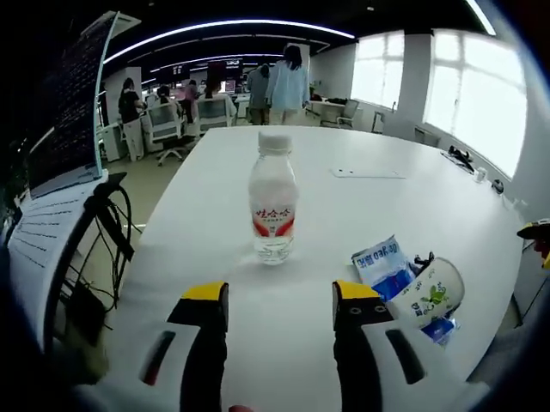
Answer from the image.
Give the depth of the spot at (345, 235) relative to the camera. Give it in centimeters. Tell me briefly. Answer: From the viewpoint of this photo, the spot at (345, 235) is 29.6 centimeters away.
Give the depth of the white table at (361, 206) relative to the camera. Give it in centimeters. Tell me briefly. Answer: From the viewpoint of this photo, the white table at (361, 206) is 36.6 centimeters away.
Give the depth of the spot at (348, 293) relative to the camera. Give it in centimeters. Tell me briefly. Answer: From the viewpoint of this photo, the spot at (348, 293) is 8.5 centimeters away.
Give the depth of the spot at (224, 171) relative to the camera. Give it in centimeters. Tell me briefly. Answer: From the viewpoint of this photo, the spot at (224, 171) is 46.7 centimeters away.
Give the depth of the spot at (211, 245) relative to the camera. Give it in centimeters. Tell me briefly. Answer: From the viewpoint of this photo, the spot at (211, 245) is 26.5 centimeters away.
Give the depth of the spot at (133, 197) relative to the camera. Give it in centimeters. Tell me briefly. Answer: From the viewpoint of this photo, the spot at (133, 197) is 157.7 centimeters away.
